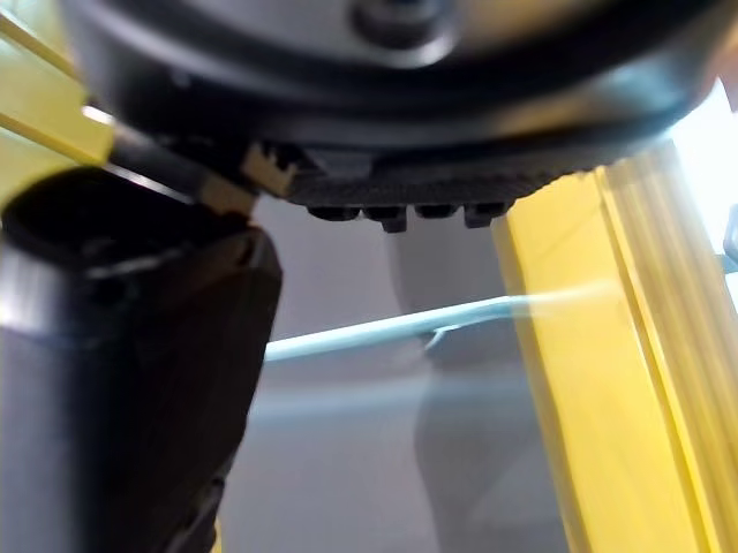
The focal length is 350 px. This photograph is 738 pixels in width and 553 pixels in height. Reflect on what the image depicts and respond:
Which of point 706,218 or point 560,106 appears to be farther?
point 706,218

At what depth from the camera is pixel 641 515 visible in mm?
215

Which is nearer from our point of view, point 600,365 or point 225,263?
point 225,263

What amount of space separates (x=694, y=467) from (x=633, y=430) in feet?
0.180

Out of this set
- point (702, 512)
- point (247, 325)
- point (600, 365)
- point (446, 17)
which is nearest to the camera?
point (446, 17)

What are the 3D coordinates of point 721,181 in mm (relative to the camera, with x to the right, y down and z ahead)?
(164, -49, 163)

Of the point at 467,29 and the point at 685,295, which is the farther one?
the point at 685,295

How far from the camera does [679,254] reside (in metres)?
0.159

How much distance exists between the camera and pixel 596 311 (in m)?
0.239

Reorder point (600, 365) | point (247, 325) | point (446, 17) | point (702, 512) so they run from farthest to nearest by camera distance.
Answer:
point (600, 365) > point (702, 512) > point (247, 325) > point (446, 17)

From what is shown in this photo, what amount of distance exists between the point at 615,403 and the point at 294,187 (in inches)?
10.12

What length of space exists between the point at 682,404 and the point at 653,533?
0.342 feet

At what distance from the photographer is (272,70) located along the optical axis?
4.3 cm

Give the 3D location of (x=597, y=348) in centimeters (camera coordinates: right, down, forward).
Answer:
(15.9, 4.7, 25.0)

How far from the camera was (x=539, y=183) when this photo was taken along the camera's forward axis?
0.222 ft

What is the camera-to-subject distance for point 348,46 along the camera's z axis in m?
0.042

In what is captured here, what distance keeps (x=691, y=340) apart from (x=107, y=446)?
209 millimetres

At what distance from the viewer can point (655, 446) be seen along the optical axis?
0.184 m

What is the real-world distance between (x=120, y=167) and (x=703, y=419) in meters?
0.223

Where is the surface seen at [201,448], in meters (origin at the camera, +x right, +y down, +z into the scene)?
(-0.032, 0.030, 0.064)

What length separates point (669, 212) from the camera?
0.527 ft

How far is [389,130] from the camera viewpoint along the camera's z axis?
1.94 inches

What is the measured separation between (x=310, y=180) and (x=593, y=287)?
0.766 ft
